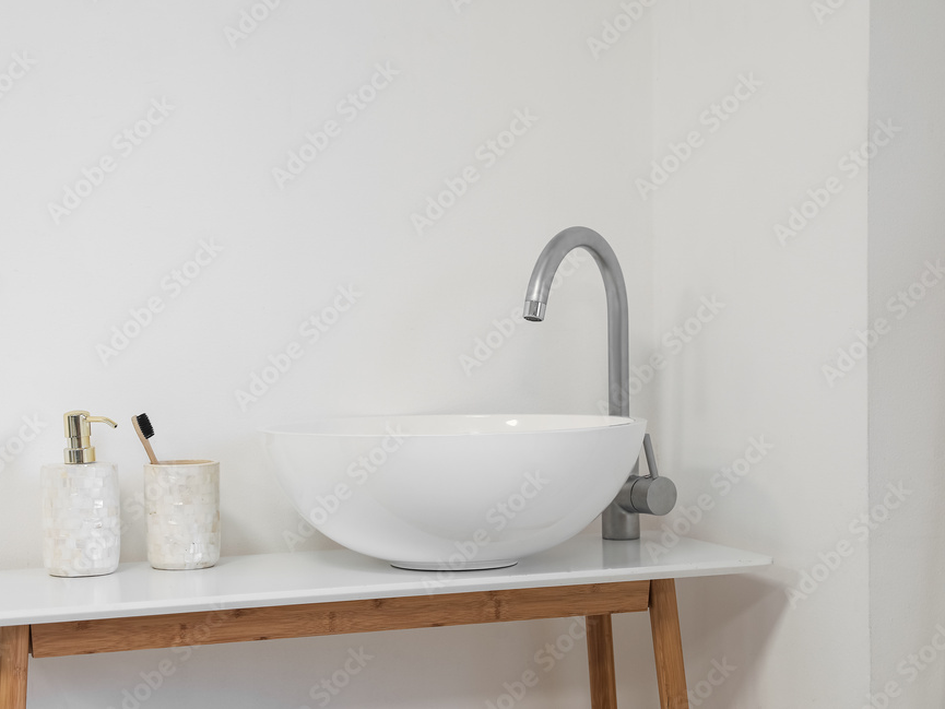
Query: I need the width of the soap dispenser at (81, 505). Tell me briefly.
Result: Roughly 0.08 m.
Query: Which object, the chrome faucet at (618, 373) or the soap dispenser at (81, 505), has the longer longest side? Answer in a sentence.
Result: I'd go with the chrome faucet.
Query: I'm about to grab the faucet handle at (651, 488). How wide is it? Answer in a sentence.
Result: I'd say 0.06 m.
Query: To pick up the mosaic tile cup at (182, 513), how wide is it across? Answer in a sentence.
Result: I'd say 0.08 m.
